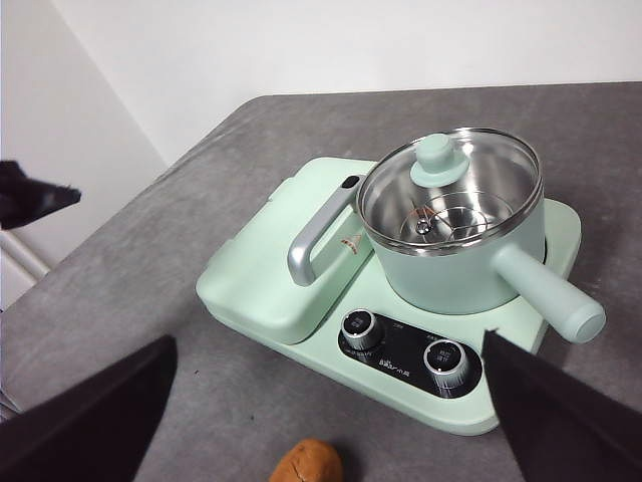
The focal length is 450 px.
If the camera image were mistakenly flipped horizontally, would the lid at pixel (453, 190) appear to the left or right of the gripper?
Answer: left
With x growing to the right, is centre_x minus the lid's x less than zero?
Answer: yes
